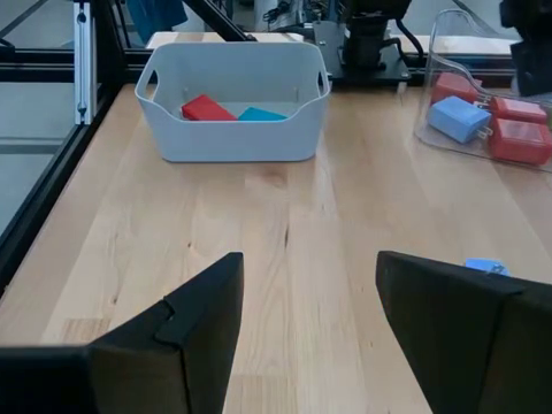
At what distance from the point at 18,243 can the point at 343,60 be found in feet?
1.530

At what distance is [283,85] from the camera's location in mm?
487

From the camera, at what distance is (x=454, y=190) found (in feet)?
1.289

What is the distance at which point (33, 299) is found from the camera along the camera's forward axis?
301mm

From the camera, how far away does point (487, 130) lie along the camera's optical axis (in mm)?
436

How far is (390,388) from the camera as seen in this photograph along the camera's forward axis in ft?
0.835

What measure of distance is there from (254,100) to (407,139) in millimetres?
205

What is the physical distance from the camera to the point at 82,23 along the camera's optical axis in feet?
1.540

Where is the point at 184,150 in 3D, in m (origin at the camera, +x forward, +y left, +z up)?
(0.402, 0.098, 0.061)

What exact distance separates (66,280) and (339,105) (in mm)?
384

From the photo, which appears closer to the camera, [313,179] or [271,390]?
[271,390]

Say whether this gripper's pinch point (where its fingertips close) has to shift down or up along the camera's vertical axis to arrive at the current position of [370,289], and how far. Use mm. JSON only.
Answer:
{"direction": "down", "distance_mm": 50}

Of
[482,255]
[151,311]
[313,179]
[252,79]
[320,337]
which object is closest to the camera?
[151,311]

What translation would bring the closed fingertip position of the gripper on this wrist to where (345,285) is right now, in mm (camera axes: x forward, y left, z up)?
(202, -46, -47)

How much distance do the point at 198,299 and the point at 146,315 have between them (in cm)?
1.0

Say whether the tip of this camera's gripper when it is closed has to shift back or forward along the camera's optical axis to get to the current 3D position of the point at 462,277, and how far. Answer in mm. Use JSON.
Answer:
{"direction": "back", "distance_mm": 37}

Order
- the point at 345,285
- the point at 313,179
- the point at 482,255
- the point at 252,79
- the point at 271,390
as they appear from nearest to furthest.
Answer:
the point at 271,390 < the point at 345,285 < the point at 482,255 < the point at 313,179 < the point at 252,79

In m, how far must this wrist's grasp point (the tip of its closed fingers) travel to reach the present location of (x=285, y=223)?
0.249

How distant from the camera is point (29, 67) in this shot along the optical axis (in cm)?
54.3

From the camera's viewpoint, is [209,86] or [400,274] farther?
[209,86]

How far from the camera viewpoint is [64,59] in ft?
1.841

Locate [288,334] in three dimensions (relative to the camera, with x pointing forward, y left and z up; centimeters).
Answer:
(28.1, -0.9, -9.6)

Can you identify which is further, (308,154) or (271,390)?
(308,154)

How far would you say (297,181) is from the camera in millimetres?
401

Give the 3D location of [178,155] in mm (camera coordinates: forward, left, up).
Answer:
(411, 107, 56)

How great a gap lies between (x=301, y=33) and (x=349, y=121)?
0.265m

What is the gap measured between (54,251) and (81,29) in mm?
299
